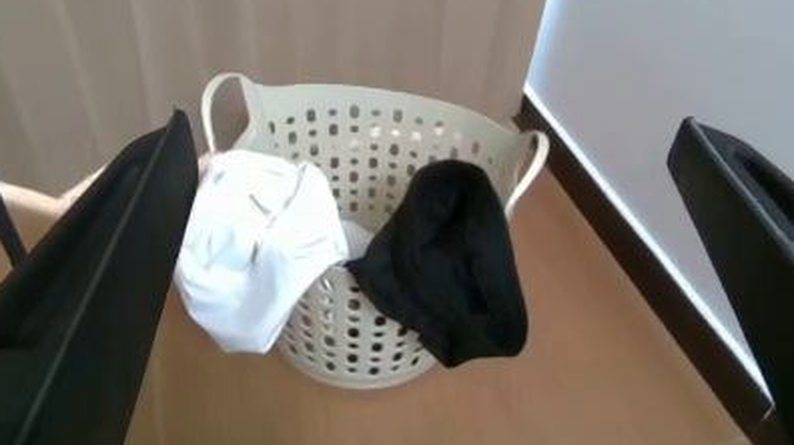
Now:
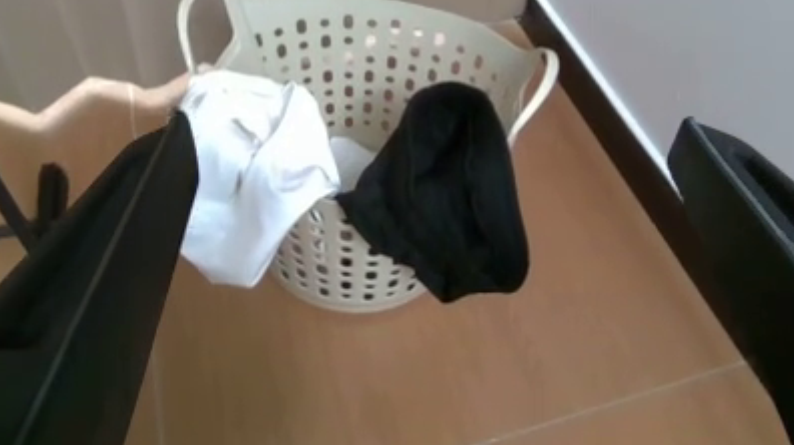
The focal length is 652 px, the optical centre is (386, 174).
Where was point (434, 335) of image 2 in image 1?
[439, 414]
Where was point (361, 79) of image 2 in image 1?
[366, 165]
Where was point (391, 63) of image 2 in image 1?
[394, 150]
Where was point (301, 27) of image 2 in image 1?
[311, 116]
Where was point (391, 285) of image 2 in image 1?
[397, 358]
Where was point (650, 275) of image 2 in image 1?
[648, 354]
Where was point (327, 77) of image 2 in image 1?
[334, 163]
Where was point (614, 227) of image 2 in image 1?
[611, 307]
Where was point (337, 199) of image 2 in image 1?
[347, 266]
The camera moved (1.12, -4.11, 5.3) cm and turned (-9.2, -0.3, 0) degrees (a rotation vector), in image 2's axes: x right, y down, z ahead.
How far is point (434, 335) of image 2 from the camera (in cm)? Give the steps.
Match in image 1: (439, 414)
Lens distortion: small
Corrected for the turn = (439, 414) rotated by (9.2, 0.3, 0) degrees = (440, 301)
Disparity in y = 301 - 335 = -34 px
Pixels from centre = 301 - 174 = 127 px
Depth = (focal length * move down - pixels from centre * move ahead) / disparity = (652 * (-4.11) - 127 * 5.3) / (-34) = (-2679.72 - 673.1) / (-34) = -3352.82 / (-34) = 98.6 cm
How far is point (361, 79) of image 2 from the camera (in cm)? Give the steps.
Match in image 1: (366, 165)
Lens distortion: small
Corrected for the turn = (366, 165) rotated by (9.2, 0.3, 0) degrees = (369, 59)
Disparity in y = 59 - 79 = -20 px
Pixels from centre = 59 - 174 = -115 px
Depth = (focal length * move down - pixels from centre * move ahead) / disparity = (652 * (-4.11) - (-115) * 5.3) / (-20) = (-2679.72 - (-609.5)) / (-20) = -2070.22 / (-20) = 103.5 cm
